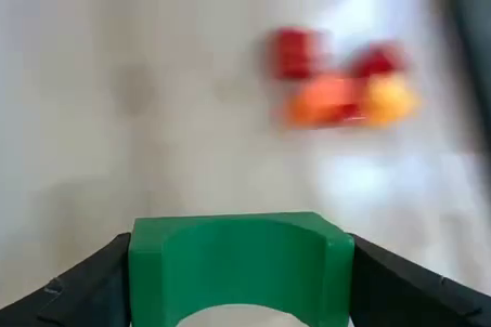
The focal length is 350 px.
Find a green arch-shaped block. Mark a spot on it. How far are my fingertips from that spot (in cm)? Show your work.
Where the fingertips would meet: at (246, 252), depth ≈ 10.9 cm
Green arch-shaped block: at (268, 260), depth ≈ 11.1 cm
Forward = object depth − fingertip depth = 11.1 − 10.9 = 0.2 cm
Right of the fingertips ≈ 0.7 cm
Down from the fingertips ≈ 0.3 cm
Straight-line distance = √(forward² + right² + down²) = √(0.2² + 0.7² + 0.3²) = 0.8 cm
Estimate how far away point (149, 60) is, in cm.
22.3
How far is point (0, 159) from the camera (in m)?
0.179
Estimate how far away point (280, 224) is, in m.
0.107
